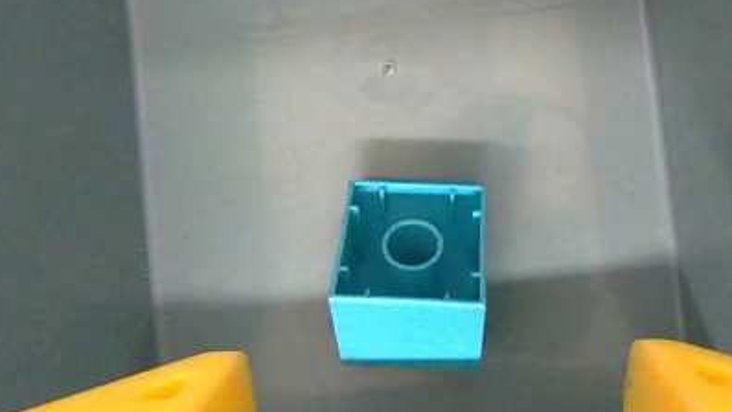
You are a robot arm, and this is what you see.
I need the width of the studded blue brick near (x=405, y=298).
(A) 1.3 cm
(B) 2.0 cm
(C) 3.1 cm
C
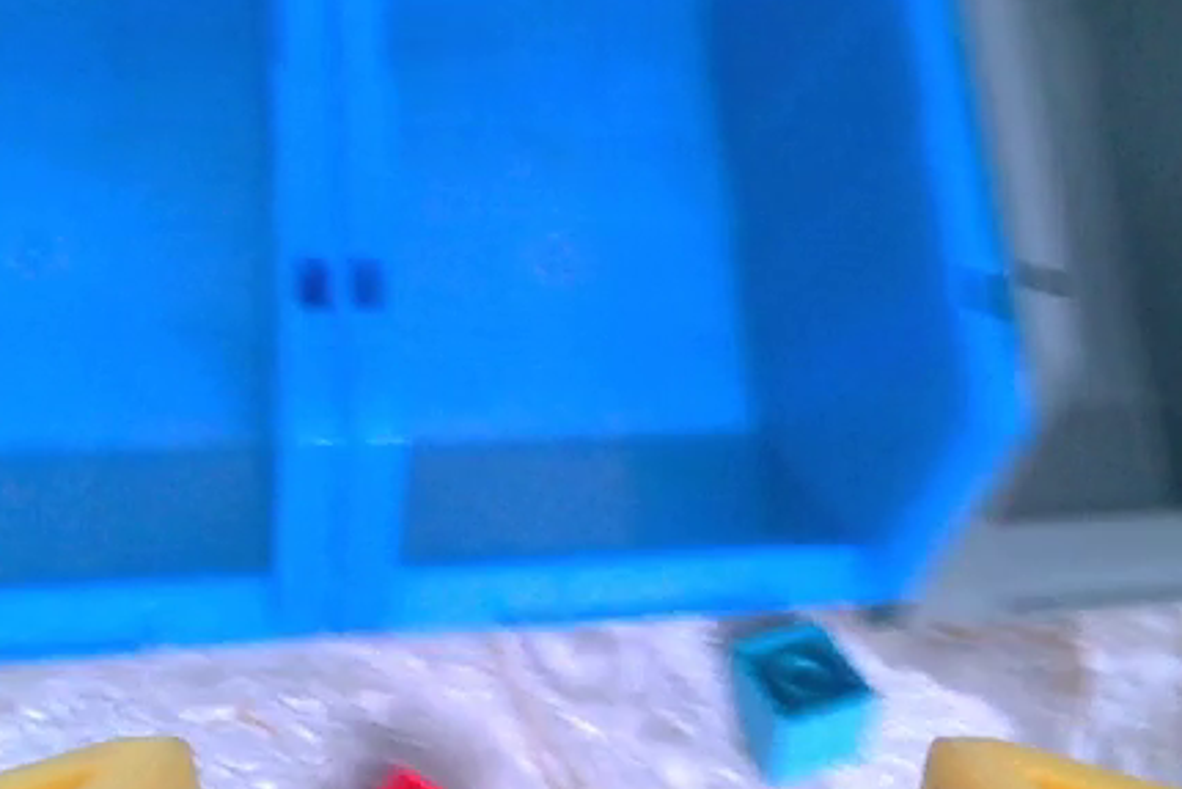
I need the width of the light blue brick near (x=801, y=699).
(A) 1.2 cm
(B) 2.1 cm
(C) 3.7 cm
C
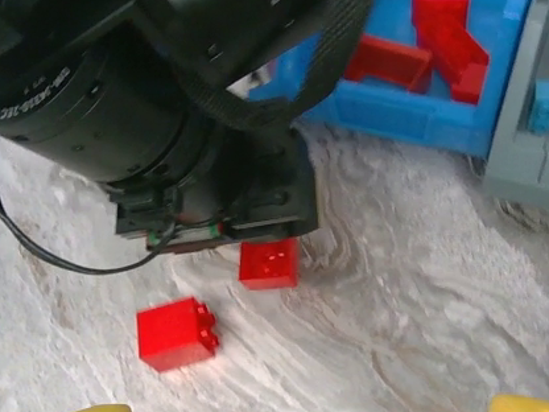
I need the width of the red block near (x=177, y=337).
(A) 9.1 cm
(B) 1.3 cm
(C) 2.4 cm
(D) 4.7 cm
D
